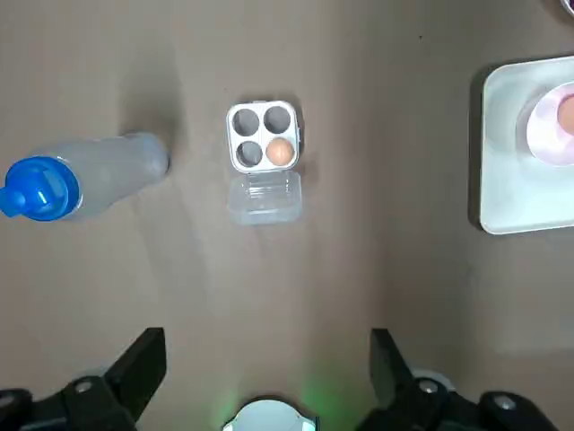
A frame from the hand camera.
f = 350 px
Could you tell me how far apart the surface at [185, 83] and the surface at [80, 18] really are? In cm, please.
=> 17.4 cm.
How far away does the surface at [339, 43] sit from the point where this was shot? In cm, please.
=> 51.5 cm.
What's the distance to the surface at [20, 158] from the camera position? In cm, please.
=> 56.7 cm.
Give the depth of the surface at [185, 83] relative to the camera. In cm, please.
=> 53.3 cm.
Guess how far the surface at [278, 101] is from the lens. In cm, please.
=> 53.9 cm.
